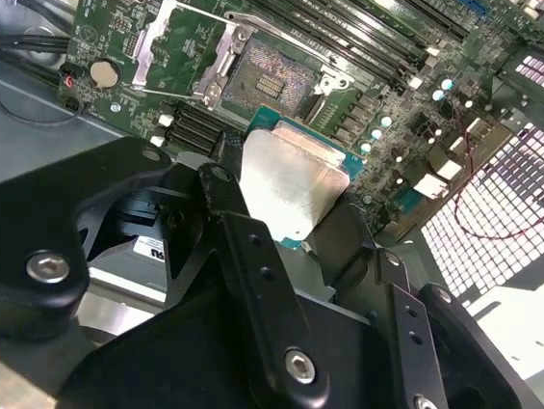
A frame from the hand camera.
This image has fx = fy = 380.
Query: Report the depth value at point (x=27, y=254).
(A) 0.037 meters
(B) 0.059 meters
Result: B
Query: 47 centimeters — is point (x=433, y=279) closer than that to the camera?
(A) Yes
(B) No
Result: A
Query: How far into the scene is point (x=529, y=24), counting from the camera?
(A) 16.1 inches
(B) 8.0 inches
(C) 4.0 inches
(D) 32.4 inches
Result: B
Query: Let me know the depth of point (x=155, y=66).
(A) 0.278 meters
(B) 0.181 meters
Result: A
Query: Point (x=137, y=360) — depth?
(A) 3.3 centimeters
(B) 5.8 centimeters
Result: B
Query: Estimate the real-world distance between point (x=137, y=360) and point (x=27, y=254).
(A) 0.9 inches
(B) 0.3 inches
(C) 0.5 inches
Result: A
